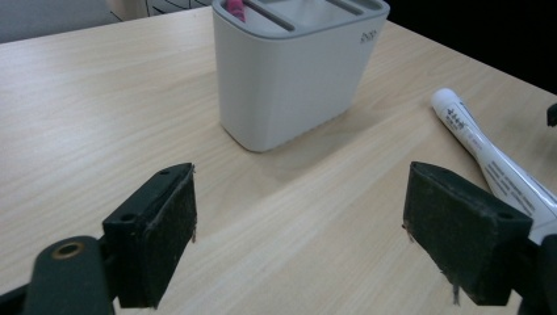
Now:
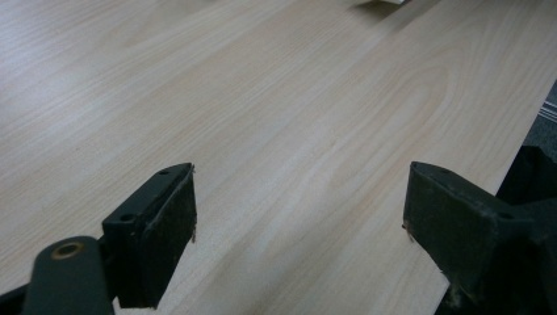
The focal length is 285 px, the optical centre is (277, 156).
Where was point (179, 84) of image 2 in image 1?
[256, 303]
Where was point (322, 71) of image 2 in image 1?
[399, 299]
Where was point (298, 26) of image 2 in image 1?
[369, 228]
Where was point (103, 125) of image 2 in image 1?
out of view
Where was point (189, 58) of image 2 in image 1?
[265, 263]
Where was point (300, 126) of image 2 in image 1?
out of view
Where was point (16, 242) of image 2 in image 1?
out of view
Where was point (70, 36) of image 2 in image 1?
hidden
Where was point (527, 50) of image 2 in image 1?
out of view
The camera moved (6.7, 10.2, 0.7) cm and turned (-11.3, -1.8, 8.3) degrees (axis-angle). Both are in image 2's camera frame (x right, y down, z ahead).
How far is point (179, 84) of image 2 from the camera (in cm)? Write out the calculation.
In image 1: (256, 303)
Lens distortion: small
Corrected for the turn = (256, 303) rotated by (11.3, 1.8, -8.3) degrees = (282, 238)
Parallax in y = 238 - 84 = 154 px
Pixels from centre = 238 - 156 = 82 px
Depth = (focal length · move down - pixels from centre · move ahead) / parallax = (285 · 10.2 - 82 · 0.7) / 154 = (2907 - 57.4) / 154 = 2849.6 / 154 = 18.5 cm
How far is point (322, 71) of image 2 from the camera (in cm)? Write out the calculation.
In image 1: (399, 299)
Lens distortion: small
Corrected for the turn = (399, 299) rotated by (11.3, 1.8, -8.3) degrees = (415, 218)
Parallax in y = 218 - 71 = 147 px
Pixels from centre = 218 - 156 = 62 px
Depth = (focal length · move down - pixels from centre · move ahead) / parallax = (285 · 10.2 - 62 · 0.7) / 147 = (2907 - 43.4) / 147 = 2863.6 / 147 = 19.5 cm
